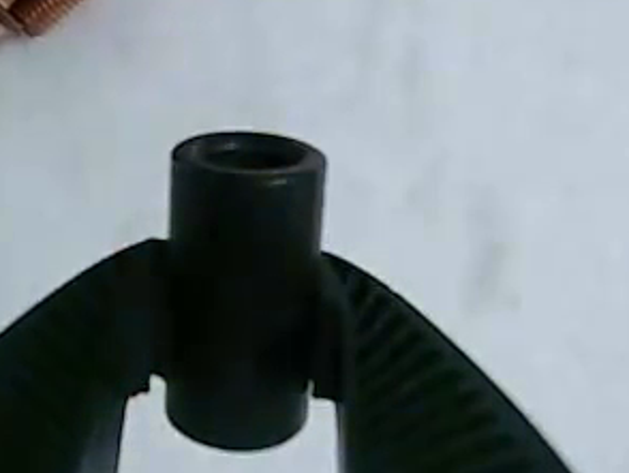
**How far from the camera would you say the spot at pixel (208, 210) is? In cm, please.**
12.4

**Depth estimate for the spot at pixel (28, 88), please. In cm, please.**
20.3

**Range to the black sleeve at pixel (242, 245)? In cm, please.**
12.4

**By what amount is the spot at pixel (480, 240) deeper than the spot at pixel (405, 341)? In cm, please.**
9.8

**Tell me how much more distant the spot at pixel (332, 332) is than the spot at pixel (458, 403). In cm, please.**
2.2

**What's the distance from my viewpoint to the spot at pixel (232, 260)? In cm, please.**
12.5

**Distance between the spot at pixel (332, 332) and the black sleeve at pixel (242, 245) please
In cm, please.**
1.7

